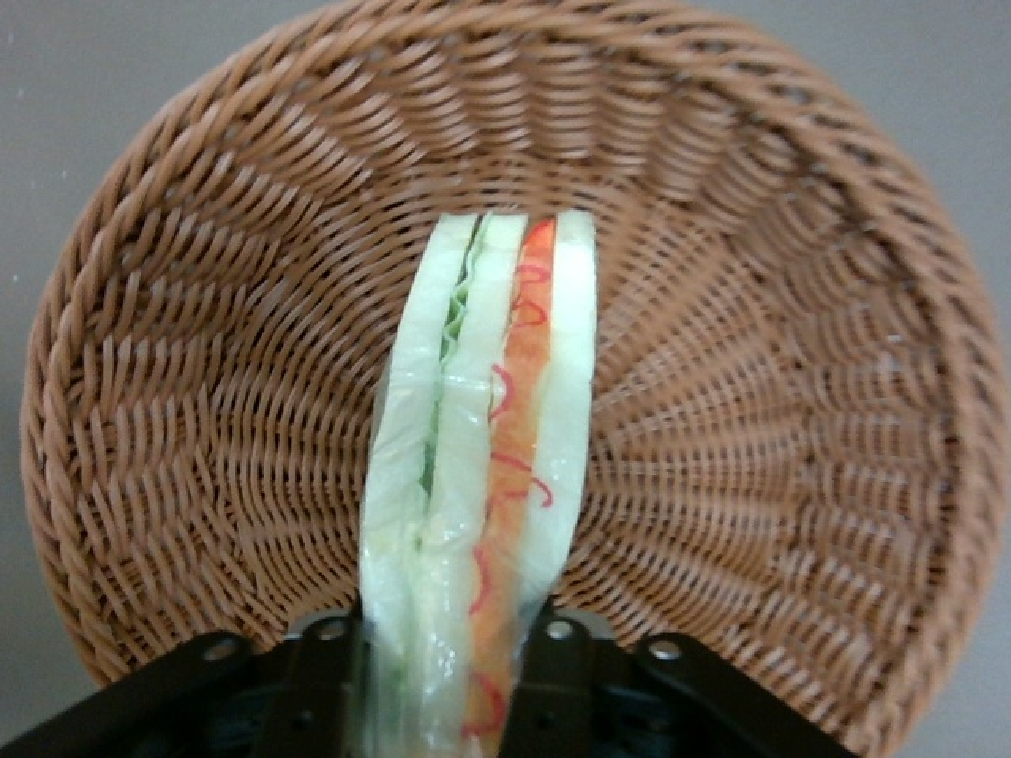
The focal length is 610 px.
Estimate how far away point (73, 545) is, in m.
0.191
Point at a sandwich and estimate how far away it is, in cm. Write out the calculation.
Position in the image: (482, 472)
Edge pixels: (367, 473), (581, 495)
Span in the image = sqrt((581 - 367)^2 + (495 - 473)^2) = 215 px
True span: about 4.7 cm
Depth = focal length * true span / span in the image = 610 * 4.7 / 215 = 13.3 cm
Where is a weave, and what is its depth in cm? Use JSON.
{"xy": [744, 395], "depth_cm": 21.5}
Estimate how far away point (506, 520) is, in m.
0.131
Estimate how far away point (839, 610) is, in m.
0.208
